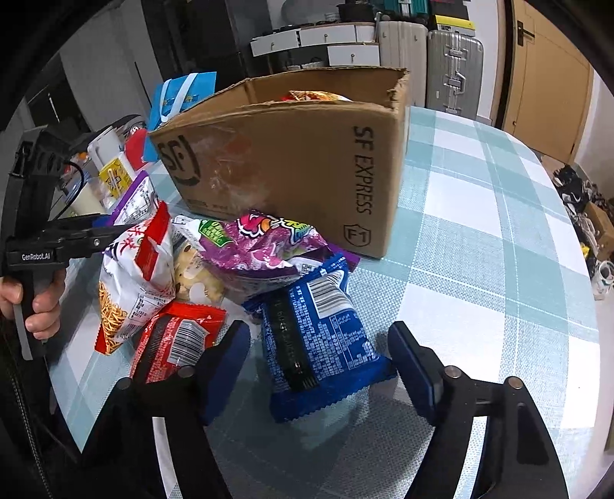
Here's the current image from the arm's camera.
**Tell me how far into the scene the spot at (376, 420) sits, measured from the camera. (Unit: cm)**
11.1 centimetres.

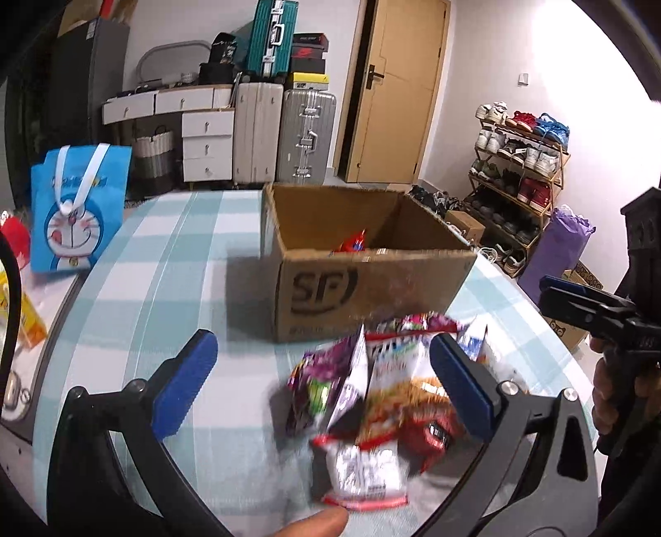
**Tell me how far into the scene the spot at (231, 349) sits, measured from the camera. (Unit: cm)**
30.1 centimetres.

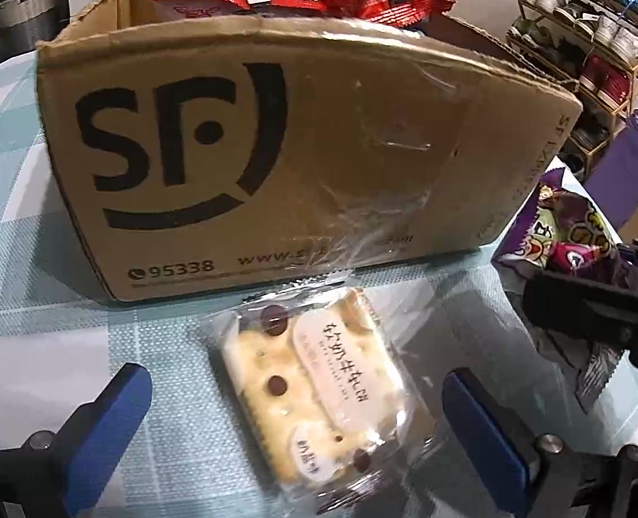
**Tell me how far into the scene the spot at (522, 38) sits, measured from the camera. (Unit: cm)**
161.9 centimetres.

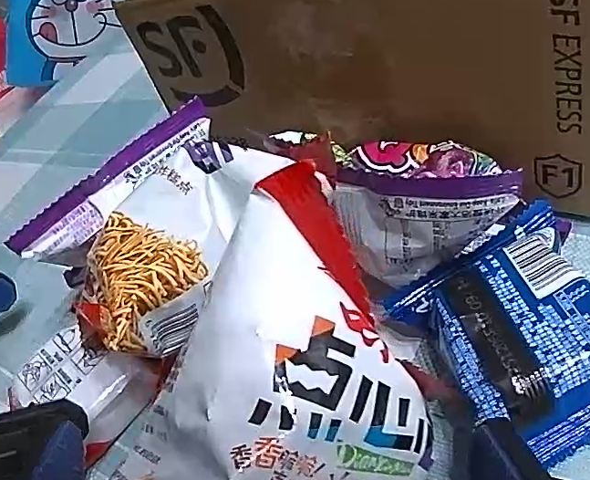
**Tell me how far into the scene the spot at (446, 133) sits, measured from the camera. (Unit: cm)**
21.8 centimetres.

